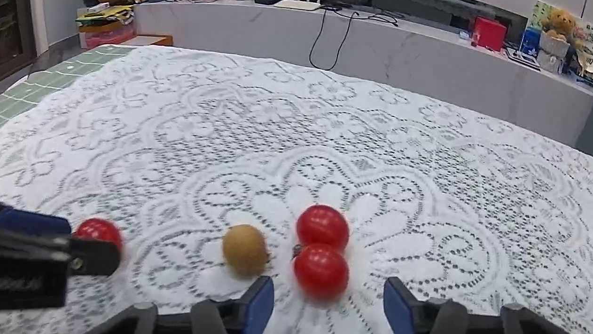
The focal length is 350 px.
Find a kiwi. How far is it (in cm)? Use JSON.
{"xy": [245, 244], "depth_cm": 18.6}
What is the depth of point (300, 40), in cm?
143.8
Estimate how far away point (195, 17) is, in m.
1.516
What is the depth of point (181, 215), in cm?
22.5
